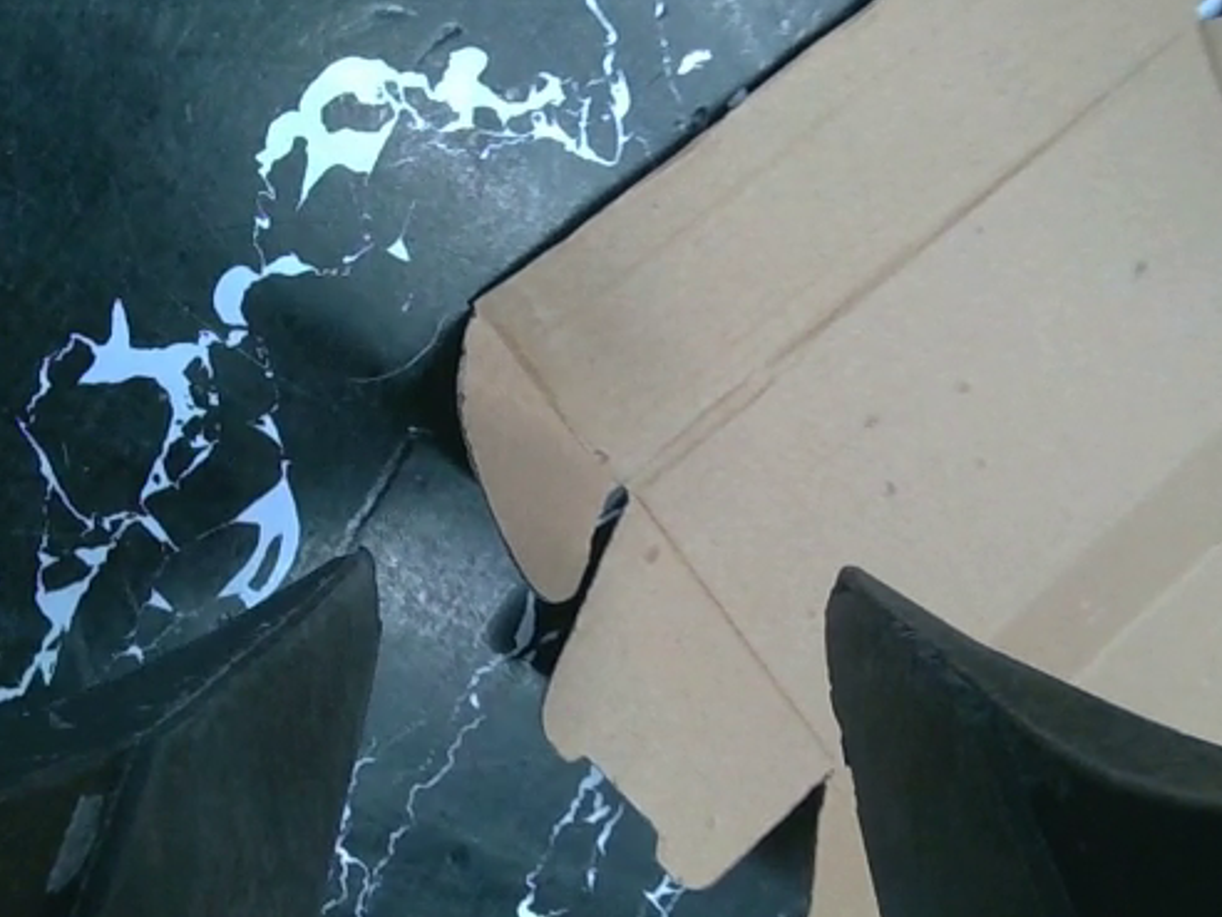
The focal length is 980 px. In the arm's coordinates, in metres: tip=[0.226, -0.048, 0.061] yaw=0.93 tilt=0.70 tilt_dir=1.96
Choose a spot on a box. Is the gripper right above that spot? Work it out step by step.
Box: at (964, 321)
Where the gripper would land: (543, 536)
Gap right in the picture ≈ 0.109 m
Gap up in the picture ≈ 0.030 m
Picture right, in the arm's axes = (cos(yaw), sin(yaw)) = (cos(0.93), sin(0.93)) = (0.598, 0.802)
Picture up, in the arm's axes = (-sin(yaw), cos(yaw)) = (-0.802, 0.598)
Move = gap right · picture right + gap up · picture up = 0.109 · (0.598, 0.802) + 0.030 · (-0.802, 0.598) = (0.041, 0.105) m
Goal = tip + move = (0.226, -0.048) + (0.041, 0.105) = (0.267, 0.057) m
Distance to move = √(0.041² + 0.105²) = 0.113 m
Lined up (within 0.02 m)? 0.113 ≥ 0.02, so no
